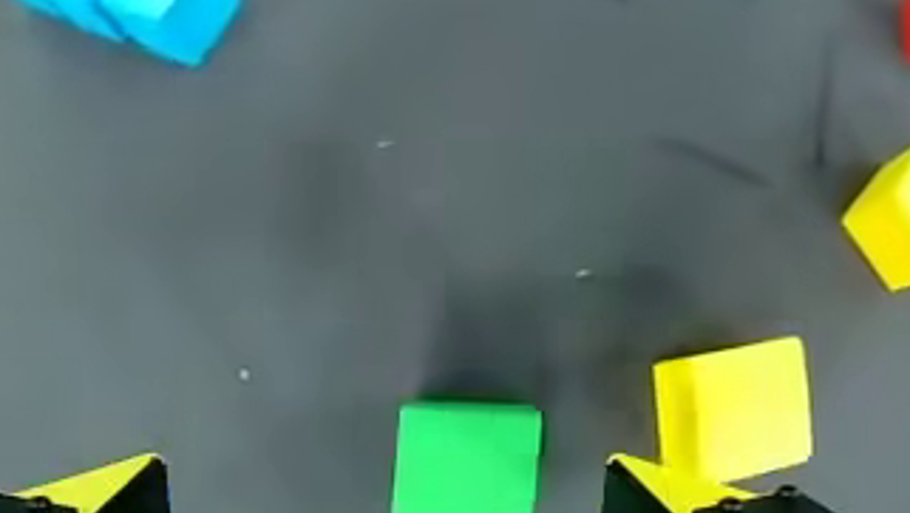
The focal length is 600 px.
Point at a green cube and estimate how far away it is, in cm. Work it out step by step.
Location: (466, 457)
Opposite edges: (397, 468), (536, 478)
Size in the image = sqrt((536 - 397)^2 + (478 - 468)^2) = 139 px
Real size ≈ 2.9 cm
Depth = focal length * real size / size in the image = 600 * 2.9 / 139 = 12.5 cm
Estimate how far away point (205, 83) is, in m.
0.182
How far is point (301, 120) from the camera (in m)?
0.175
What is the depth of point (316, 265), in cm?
16.4
